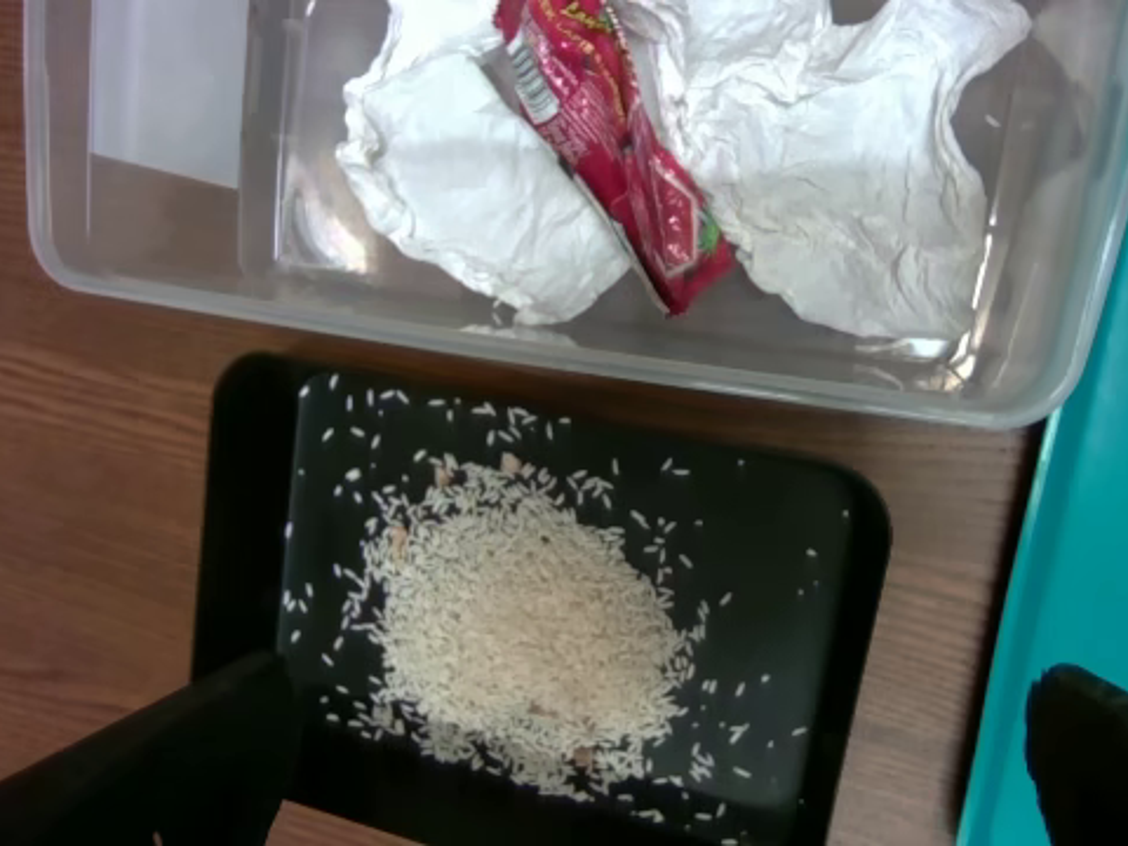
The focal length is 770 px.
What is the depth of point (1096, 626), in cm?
28.1
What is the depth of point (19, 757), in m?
0.405
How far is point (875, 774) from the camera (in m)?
0.309
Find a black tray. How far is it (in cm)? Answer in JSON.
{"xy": [776, 506], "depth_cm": 30.3}
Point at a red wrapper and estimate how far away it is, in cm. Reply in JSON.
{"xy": [567, 55], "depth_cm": 26.8}
